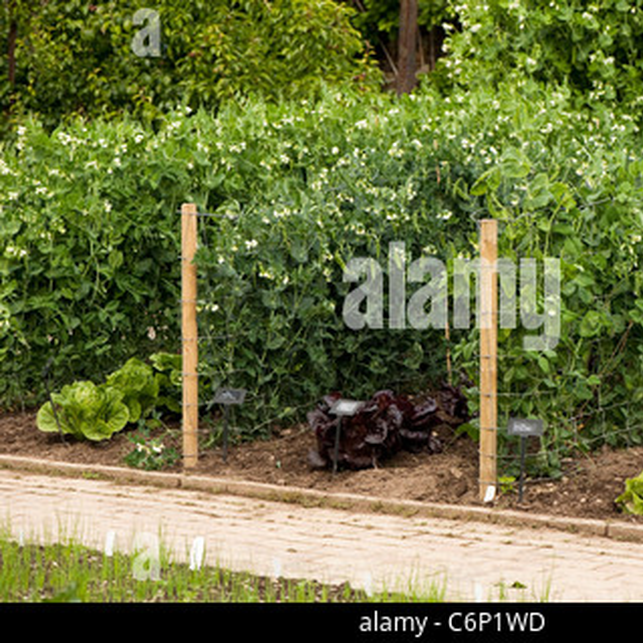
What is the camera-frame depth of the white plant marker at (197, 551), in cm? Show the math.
Edge pixels: (198, 536), (195, 570)
Physical span across the view ≈ 14.0 cm
Apparent span = √((198 − 195)² + (570 − 536)²) = 34 px
Focal length ≈ 2890 px
Depth = focal length × physical span ÷ apparent span = 2890 × 14.0 ÷ 34 = 1190.0 cm
